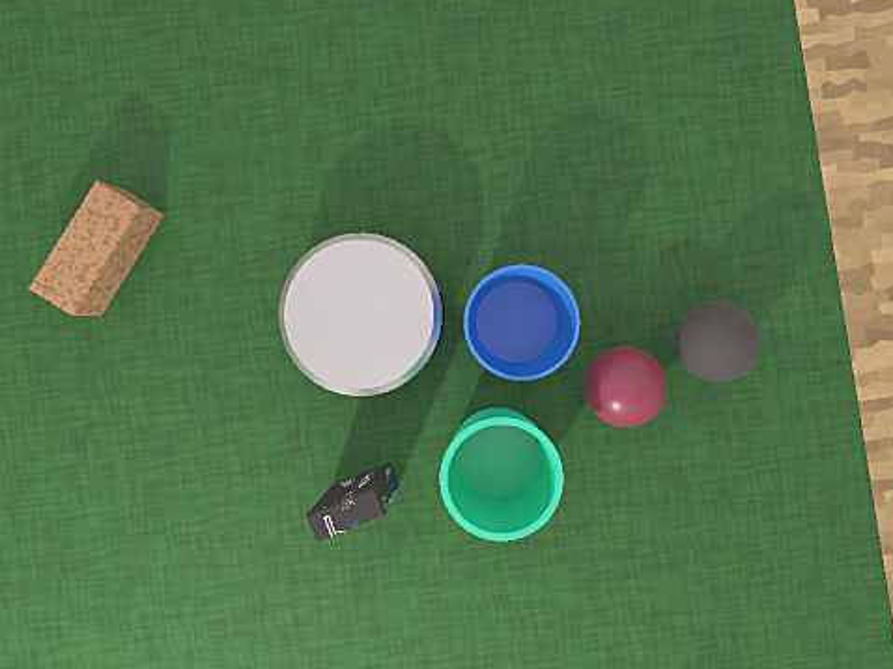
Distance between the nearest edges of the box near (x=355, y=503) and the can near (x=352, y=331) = 4.2 cm
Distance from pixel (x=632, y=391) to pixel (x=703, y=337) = 4.6 cm
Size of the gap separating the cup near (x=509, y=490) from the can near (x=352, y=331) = 3.6 cm
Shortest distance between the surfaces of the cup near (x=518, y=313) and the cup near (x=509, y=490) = 1.8 cm
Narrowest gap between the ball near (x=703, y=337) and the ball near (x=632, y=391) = 1.2 cm
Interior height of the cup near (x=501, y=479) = 5.1 cm
